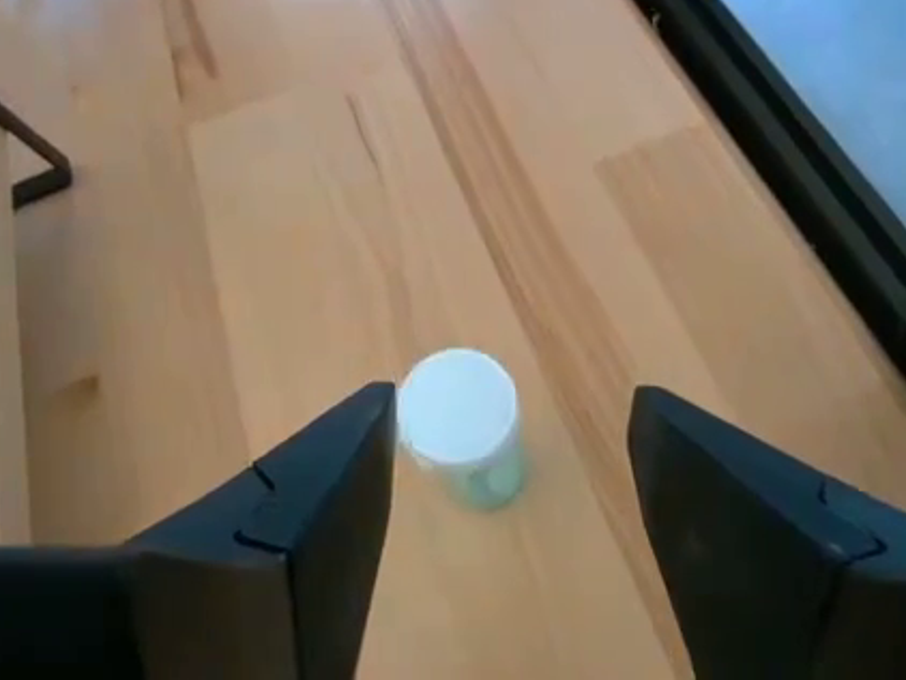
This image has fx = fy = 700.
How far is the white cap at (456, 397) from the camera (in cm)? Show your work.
Real size ≈ 2.5 cm
Endpoints: (451, 351), (464, 466)
Size in the image = √((464 - 451)² + (466 - 351)²) = 116 px
Depth = focal length × real size / size in the image = 700 × 2.5 / 116 = 15.1 cm
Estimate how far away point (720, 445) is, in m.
0.081
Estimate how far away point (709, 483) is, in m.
0.080
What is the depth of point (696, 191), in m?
0.238
